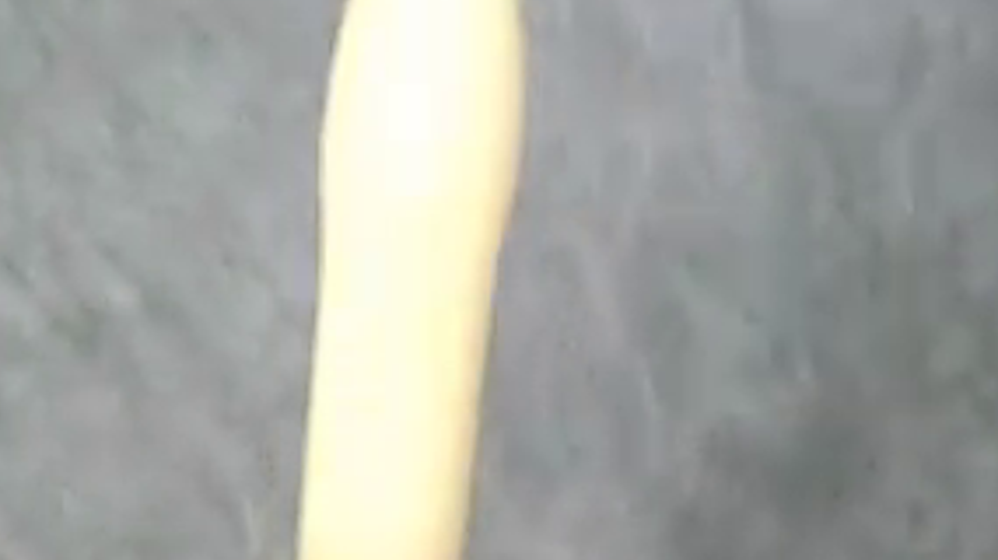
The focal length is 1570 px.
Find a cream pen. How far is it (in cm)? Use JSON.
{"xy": [428, 54], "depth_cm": 10.0}
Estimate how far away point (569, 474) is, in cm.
25.0
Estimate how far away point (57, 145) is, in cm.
22.8
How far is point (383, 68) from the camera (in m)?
0.10
